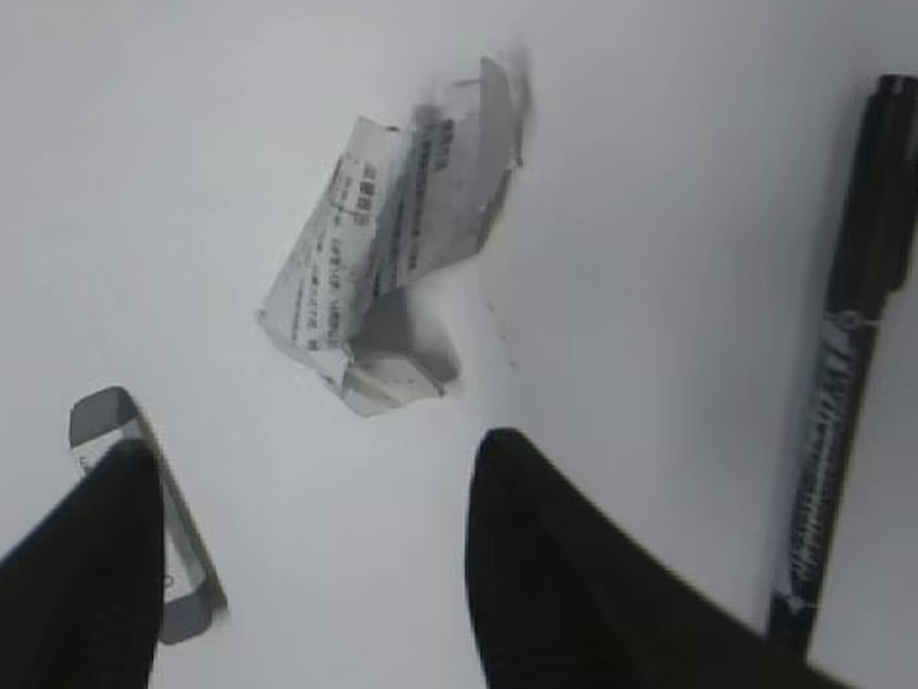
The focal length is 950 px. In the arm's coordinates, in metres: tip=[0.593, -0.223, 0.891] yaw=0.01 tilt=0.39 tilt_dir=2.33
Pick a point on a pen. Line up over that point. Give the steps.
Pen: at (899, 123)
Spot straight below the gripper: (431, 356)
Gap right in the image ≈ 0.091 m
Gap up in the image ≈ 0.051 m
Image right, in the arm's axes = (cos(yaw), sin(yaw)) = (cos(0.01), sin(0.01)) = (1.000, 0.010)
Image up, in the arm's axes = (-sin(yaw), cos(yaw)) = (-0.010, 1.000)
Move = gap right * image right + gap up * image up = 0.091 * (1.000, 0.010) + 0.051 * (-0.010, 1.000) = (0.090, 0.052) m
Target = tip + move = (0.593, -0.223) + (0.090, 0.052) = (0.683, -0.171) m
Distance to move = sqrt(0.090^2 + 0.052^2) = 0.104 m
Already lined up (within 0.02 m)? 0.104 >= 0.02, so no
